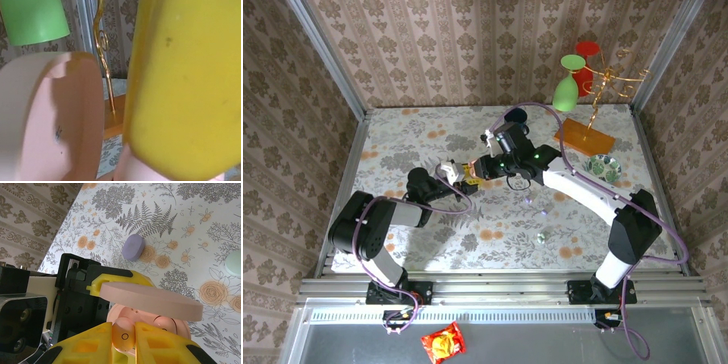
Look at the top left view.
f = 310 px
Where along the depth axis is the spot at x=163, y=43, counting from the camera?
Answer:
Looks like 4.2 cm.
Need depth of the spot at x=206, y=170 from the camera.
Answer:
Depth: 5.1 cm.
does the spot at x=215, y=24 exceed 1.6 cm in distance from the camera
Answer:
yes
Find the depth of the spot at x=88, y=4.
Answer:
About 82.6 cm.
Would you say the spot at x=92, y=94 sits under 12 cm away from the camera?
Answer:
yes
